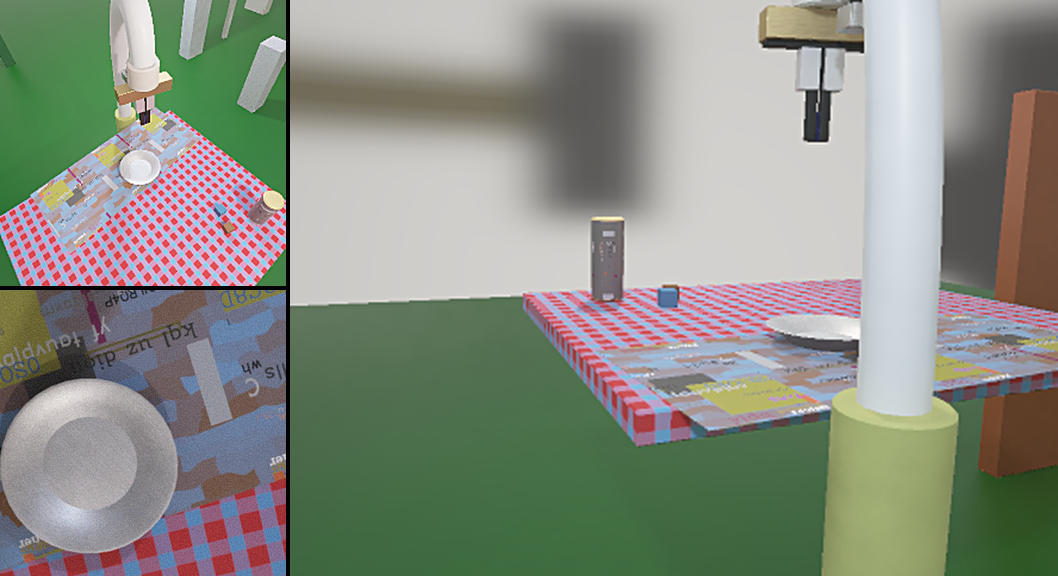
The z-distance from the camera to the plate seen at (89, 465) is thirty-three centimetres.
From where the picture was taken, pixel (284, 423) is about thirty-five centimetres away.
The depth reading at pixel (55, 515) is thirty-three centimetres.
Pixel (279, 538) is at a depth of thirty-six centimetres.
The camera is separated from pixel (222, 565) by thirty-six centimetres.
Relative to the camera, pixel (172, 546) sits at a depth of thirty-five centimetres.
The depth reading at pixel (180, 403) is thirty-four centimetres.
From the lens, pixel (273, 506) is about thirty-six centimetres away.
